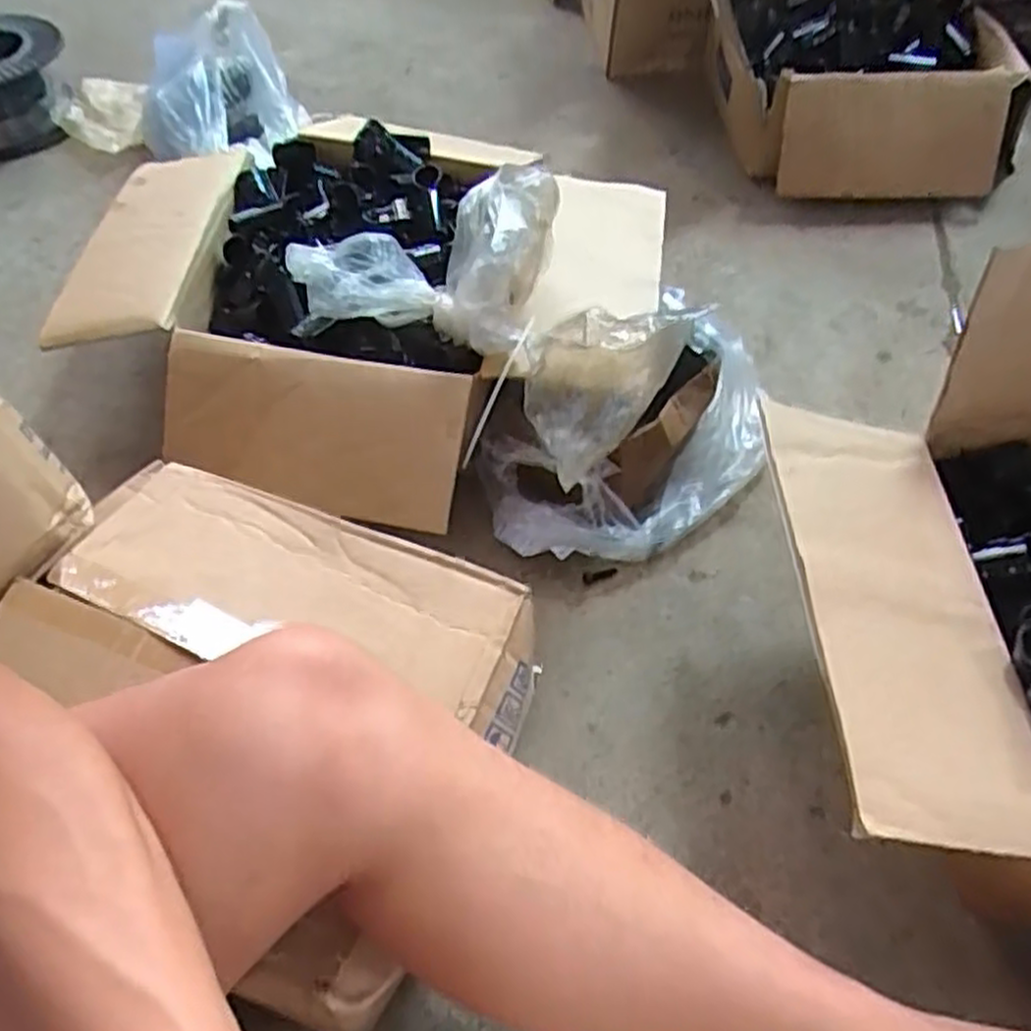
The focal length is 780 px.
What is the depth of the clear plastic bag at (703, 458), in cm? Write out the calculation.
Opposite edges: (498, 540), (751, 356)
True size ≈ 25.9 cm
Size in the image = √((751 − 498)² + (540 − 356)²) = 313 px
Distance = focal length × true size ÷ size in the image = 780 × 25.9 ÷ 313 = 64.5 cm
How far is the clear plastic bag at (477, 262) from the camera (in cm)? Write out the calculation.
Opposite edges: (285, 256), (548, 256)
True size ≈ 22.3 cm
Size in the image = 548 − 285 = 263 px
Distance = focal length × true size ÷ size in the image = 780 × 22.3 ÷ 263 = 66.1 cm
